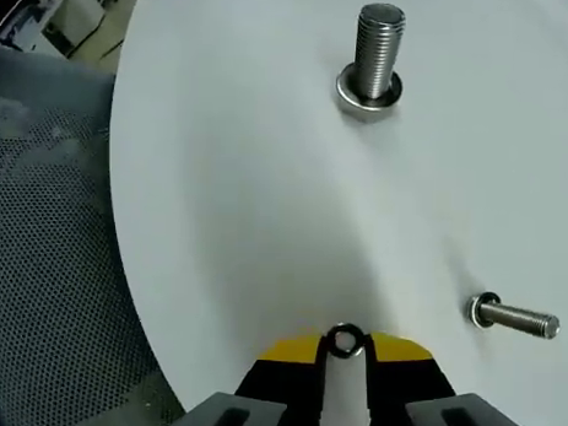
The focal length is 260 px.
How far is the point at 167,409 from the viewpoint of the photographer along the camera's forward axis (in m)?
0.130

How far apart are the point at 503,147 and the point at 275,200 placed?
145mm

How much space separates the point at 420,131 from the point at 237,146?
106 mm

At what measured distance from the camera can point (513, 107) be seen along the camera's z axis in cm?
11.8

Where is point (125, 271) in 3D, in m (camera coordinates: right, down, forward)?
(-0.109, 0.037, 0.150)

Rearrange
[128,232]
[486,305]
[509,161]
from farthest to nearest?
1. [128,232]
2. [509,161]
3. [486,305]

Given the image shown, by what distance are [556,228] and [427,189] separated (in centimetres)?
10.4

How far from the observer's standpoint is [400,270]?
0.385 ft

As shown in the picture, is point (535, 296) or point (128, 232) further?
point (128, 232)

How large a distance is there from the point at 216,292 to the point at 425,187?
0.413 ft

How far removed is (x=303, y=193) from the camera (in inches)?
5.29

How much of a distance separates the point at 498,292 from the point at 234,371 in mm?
155

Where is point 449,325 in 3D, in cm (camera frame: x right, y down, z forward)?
(8.4, 6.0, 10.6)

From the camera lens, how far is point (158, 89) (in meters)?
0.175

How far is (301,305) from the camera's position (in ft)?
0.407

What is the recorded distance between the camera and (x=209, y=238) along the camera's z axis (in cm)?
14.0

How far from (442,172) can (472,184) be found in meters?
0.020

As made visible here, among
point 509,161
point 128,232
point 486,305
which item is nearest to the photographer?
point 486,305

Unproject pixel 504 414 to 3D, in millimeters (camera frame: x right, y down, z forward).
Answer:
(134, 134, 82)

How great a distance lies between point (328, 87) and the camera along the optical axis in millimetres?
145

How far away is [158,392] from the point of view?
0.439 feet

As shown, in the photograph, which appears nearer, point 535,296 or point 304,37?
point 535,296

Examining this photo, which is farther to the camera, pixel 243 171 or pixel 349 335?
pixel 243 171
